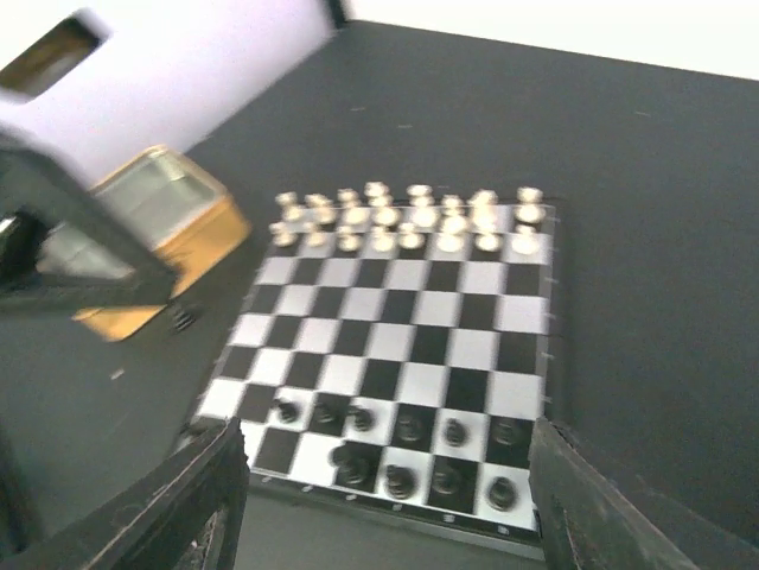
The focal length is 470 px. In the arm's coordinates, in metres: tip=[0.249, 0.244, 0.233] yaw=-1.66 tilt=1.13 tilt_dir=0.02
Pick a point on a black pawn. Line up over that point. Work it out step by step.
Black pawn: pixel (454, 428)
Going straight down, the gripper lands: below the image
Error right in the image ≈ -0.003 m
Error up in the image ≈ 0.080 m
Image right, in the arm's axes = (cos(yaw), sin(yaw)) = (cos(-1.66), sin(-1.66)) = (-0.089, -0.996)
Image up, in the arm's axes = (-sin(yaw), cos(yaw)) = (0.996, -0.089)
Move = error right × image right + error up × image up = -0.003 × (-0.089, -0.996) + 0.080 × (0.996, -0.089) = (0.080, -0.004) m
New position = tip + move = (0.249, 0.244) + (0.080, -0.004) = (0.329, 0.240) m
Length of the move = √(0.080² + (-0.004)²) = 0.080 m
Lined up already (within 0.02 m)? 0.080 ≥ 0.02, so no
